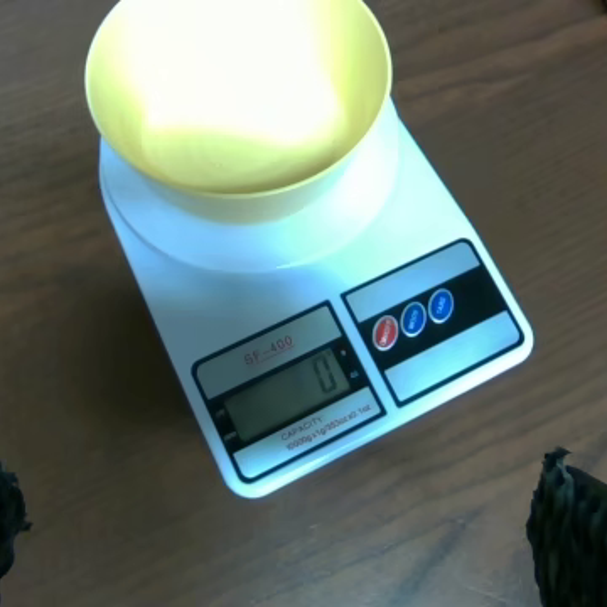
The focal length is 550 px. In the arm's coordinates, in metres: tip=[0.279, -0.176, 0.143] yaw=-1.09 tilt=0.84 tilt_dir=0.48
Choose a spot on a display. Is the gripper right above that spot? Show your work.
Display: pixel (263, 407)
Spot straight below the gripper: (275, 515)
Error right in the image: about -0.005 m
Error up in the image: about 0.042 m
Image right, in the arm's axes = (cos(yaw), sin(yaw)) = (cos(-1.09), sin(-1.09)) = (0.462, -0.887)
Image up, in the arm's axes = (-sin(yaw), cos(yaw)) = (0.887, 0.462)
Move = error right * image right + error up * image up = -0.005 * (0.462, -0.887) + 0.042 * (0.887, 0.462) = (0.035, 0.024) m
Target = tip + move = (0.279, -0.176) + (0.035, 0.024) = (0.314, -0.152) m
Length of the move = sqrt(0.035^2 + 0.024^2) = 0.042 m
Lined up (within 0.02 m)? 0.042 >= 0.02, so no
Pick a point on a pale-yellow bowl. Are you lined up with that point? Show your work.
Pale-yellow bowl: pixel (236, 85)
Spot straight below the gripper: (275, 515)
Error right in the image: about -0.020 m
Error up in the image: about 0.186 m
Image right, in the arm's axes = (cos(yaw), sin(yaw)) = (cos(-1.09), sin(-1.09)) = (0.462, -0.887)
Image up, in the arm's axes = (-sin(yaw), cos(yaw)) = (0.887, 0.462)
Move = error right * image right + error up * image up = -0.020 * (0.462, -0.887) + 0.186 * (0.887, 0.462) = (0.156, 0.104) m
Target = tip + move = (0.279, -0.176) + (0.156, 0.104) = (0.435, -0.072) m
Length of the move = sqrt(0.156^2 + 0.104^2) = 0.187 m
Lined up (within 0.02 m)? 0.187 >= 0.02, so no
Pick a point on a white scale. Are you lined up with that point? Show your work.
White scale: pixel (338, 317)
Spot straight below the gripper: (275, 515)
Error right in the image: about 0.027 m
Error up in the image: about 0.082 m
Image right, in the arm's axes = (cos(yaw), sin(yaw)) = (cos(-1.09), sin(-1.09)) = (0.462, -0.887)
Image up, in the arm's axes = (-sin(yaw), cos(yaw)) = (0.887, 0.462)
Move = error right * image right + error up * image up = 0.027 * (0.462, -0.887) + 0.082 * (0.887, 0.462) = (0.085, 0.014) m
Target = tip + move = (0.279, -0.176) + (0.085, 0.014) = (0.364, -0.162) m
Length of the move = sqrt(0.085^2 + 0.014^2) = 0.086 m
Lined up (within 0.02 m)? 0.086 >= 0.02, so no
